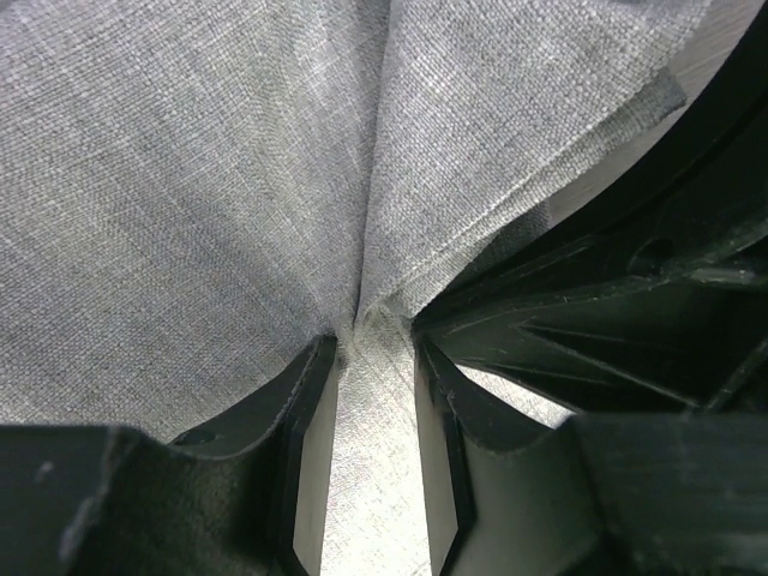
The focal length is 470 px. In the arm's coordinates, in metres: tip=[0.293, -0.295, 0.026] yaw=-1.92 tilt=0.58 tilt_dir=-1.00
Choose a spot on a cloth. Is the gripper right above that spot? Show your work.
Cloth: pixel (238, 179)
Where the gripper would land: (363, 332)
Error right in the picture ≈ -0.035 m
Error up in the picture ≈ 0.054 m
Picture right, in the arm's axes = (cos(yaw), sin(yaw)) = (cos(-1.92), sin(-1.92)) = (-0.342, -0.940)
Picture up, in the arm's axes = (-sin(yaw), cos(yaw)) = (0.940, -0.342)
Move = error right × picture right + error up × picture up = -0.035 × (-0.342, -0.940) + 0.054 × (0.940, -0.342) = (0.063, 0.014) m
Target = tip + move = (0.293, -0.295) + (0.063, 0.014) = (0.356, -0.281) m
Length of the move = √(0.063² + 0.014²) = 0.065 m
Lined up (within 0.02 m)? 0.065 ≥ 0.02, so no
